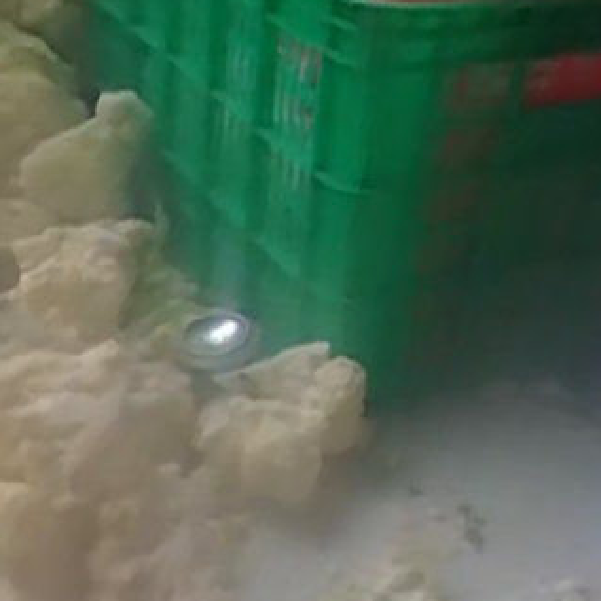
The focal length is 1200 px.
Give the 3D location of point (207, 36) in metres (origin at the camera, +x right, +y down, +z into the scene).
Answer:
(-0.071, -0.197, 0.943)

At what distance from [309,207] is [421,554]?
0.246m

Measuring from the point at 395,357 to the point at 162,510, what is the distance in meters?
0.271

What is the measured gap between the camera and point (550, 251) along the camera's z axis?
2.966 feet

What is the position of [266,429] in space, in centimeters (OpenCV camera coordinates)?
(-2.2, 8.3, 77.1)

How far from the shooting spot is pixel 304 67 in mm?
824

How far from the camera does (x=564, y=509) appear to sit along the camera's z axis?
804mm

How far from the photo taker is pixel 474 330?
896mm

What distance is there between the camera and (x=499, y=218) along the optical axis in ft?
2.854

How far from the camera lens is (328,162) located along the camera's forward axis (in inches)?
32.01

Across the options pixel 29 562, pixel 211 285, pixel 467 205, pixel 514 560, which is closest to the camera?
pixel 29 562

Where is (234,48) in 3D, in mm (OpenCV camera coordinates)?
(-49, -181, 905)

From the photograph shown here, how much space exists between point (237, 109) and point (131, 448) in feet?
1.090

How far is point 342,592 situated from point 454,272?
0.256 meters

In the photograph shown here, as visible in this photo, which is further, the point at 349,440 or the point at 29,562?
the point at 349,440

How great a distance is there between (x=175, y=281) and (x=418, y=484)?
0.312 m

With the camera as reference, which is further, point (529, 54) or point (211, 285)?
point (211, 285)

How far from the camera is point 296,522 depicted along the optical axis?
763mm

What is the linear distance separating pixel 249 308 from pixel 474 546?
284mm

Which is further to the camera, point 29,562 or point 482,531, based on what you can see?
point 482,531

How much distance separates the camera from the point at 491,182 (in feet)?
2.793

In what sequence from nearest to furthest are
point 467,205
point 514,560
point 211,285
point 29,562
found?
point 29,562
point 514,560
point 467,205
point 211,285

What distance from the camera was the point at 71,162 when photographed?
1018mm
